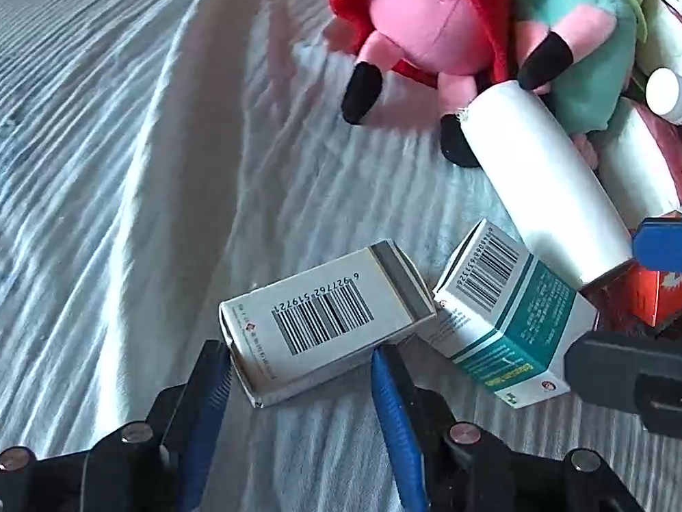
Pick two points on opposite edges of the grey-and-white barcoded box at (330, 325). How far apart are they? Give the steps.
Real size: about 3.4 cm
Edges: (308, 269), (348, 369)
Size in pixels = sqrt((348 - 308)^2 + (369 - 269)^2) = 108 px
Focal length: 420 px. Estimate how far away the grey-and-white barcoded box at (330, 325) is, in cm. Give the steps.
Depth = focal length * real size / size in pixels = 420 * 3.4 / 108 = 13.2 cm
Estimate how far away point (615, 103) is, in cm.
18.3
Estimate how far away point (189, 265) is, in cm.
15.4
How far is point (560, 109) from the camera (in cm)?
18.6
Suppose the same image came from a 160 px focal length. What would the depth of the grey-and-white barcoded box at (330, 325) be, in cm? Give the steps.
Depth = focal length * real size / size in pixels = 160 * 3.4 / 108 = 5.0 cm
